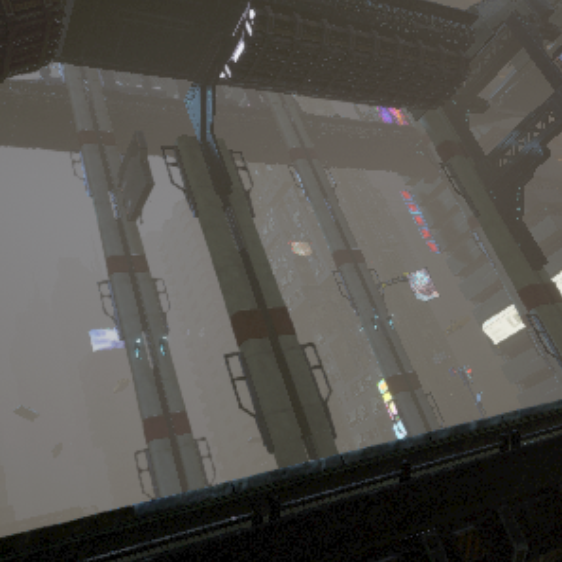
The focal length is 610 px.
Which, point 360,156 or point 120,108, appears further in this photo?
point 360,156

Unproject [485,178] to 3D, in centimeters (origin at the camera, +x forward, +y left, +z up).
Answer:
(3214, -1060, 546)

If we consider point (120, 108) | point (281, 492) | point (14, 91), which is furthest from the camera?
point (120, 108)

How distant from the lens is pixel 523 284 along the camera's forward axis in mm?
29358

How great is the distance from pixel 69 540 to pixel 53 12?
16.9 metres

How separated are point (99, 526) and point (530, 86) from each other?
172 ft

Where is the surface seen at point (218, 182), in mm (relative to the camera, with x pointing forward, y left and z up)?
(22662, 2418, 3788)

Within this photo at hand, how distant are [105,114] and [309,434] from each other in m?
26.3

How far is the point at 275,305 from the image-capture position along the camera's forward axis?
21.6 metres

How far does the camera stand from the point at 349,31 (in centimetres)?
2392

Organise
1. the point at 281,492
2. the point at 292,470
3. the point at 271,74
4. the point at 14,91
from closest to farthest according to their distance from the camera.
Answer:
the point at 292,470 → the point at 281,492 → the point at 271,74 → the point at 14,91

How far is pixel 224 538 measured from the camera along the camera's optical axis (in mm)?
5974

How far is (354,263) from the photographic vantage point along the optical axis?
1595 inches

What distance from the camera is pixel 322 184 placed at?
143 ft

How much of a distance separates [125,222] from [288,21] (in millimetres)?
15754

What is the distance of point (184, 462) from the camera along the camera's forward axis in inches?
1105

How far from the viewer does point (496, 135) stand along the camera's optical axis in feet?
196

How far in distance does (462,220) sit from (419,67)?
38010mm

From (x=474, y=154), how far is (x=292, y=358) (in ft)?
59.7

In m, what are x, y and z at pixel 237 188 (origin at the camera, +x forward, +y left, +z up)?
(23.78, 1.78, 3.74)

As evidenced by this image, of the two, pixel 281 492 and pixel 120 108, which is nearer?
pixel 281 492

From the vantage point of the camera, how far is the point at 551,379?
181 ft
